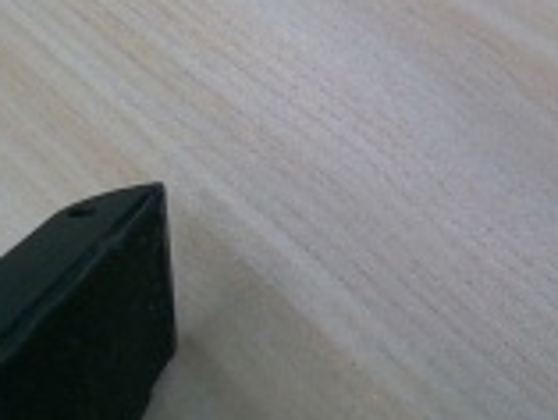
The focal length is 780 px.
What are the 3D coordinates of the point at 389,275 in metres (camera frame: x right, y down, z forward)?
(0.015, 0.009, 0.106)

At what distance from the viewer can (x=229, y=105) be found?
0.12m

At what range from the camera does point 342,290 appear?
107 mm

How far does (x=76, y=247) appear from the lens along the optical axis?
0.08 metres

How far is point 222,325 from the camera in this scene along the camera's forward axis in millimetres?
107

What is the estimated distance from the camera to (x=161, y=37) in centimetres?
13.0

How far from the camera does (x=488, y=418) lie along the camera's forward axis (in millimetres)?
96

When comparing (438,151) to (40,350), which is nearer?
(40,350)

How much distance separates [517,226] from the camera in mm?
106

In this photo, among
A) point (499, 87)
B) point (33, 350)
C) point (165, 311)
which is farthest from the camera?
point (499, 87)

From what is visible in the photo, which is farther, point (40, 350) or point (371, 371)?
point (371, 371)

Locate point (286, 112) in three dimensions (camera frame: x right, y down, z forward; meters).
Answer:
(0.002, -0.015, 0.120)

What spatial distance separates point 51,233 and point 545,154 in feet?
0.23

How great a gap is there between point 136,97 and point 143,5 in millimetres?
18

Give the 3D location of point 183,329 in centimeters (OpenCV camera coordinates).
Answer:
(-1.2, 1.6, 10.8)

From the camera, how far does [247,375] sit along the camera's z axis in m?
0.10

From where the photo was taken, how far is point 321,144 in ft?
0.38

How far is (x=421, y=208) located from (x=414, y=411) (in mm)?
28

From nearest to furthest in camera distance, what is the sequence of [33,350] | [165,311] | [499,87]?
[33,350] < [165,311] < [499,87]

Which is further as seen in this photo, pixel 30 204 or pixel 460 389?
pixel 30 204

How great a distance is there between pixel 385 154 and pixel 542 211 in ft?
0.08

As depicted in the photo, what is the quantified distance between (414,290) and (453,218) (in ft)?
0.04
